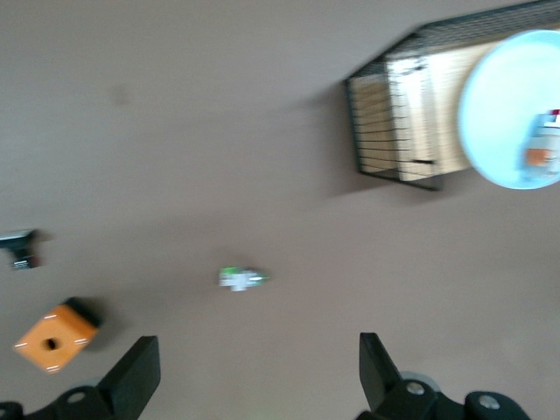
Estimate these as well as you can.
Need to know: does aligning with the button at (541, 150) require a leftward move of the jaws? nope
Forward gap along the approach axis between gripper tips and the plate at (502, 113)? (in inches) Looks like 10.4 in.
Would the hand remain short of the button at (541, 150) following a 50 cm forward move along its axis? nope
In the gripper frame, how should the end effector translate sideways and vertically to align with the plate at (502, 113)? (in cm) Aligning the claw with the plate at (502, 113) in the gripper's own frame takes 27.9 cm right and 16.3 cm up.
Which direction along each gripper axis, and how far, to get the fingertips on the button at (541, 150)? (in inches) Go 12.8 in right, 4.6 in up and 10.1 in forward.
